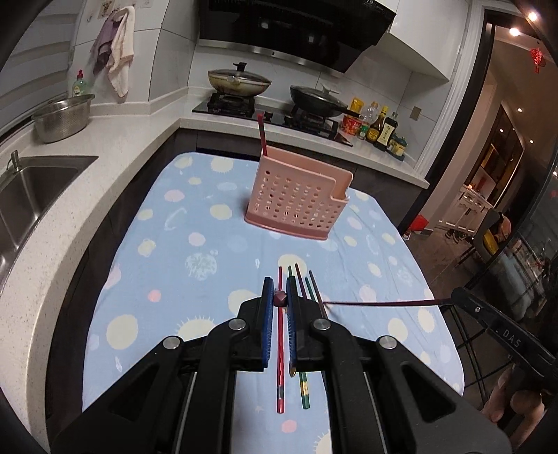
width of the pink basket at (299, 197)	17.9 centimeters
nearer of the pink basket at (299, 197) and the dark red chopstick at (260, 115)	the dark red chopstick
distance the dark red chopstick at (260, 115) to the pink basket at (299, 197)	16.3 centimeters
